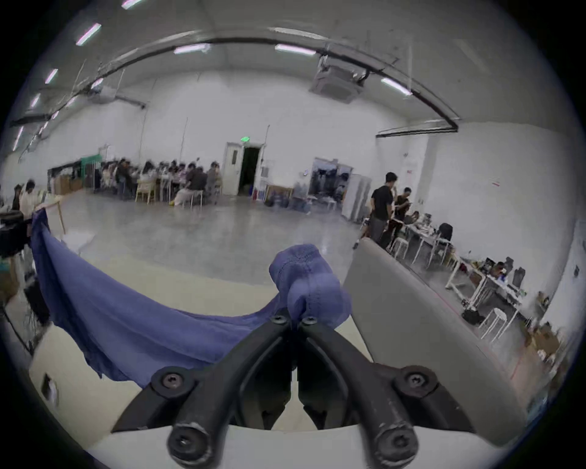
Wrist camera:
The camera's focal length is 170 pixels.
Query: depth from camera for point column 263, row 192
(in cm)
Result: ~638.4 cm.
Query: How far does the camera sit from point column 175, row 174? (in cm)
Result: ~402.3 cm.
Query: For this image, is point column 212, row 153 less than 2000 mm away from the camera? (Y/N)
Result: N.
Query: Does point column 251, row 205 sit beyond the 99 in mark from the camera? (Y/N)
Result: Y.
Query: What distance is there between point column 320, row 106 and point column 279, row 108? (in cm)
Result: ~162.4 cm.
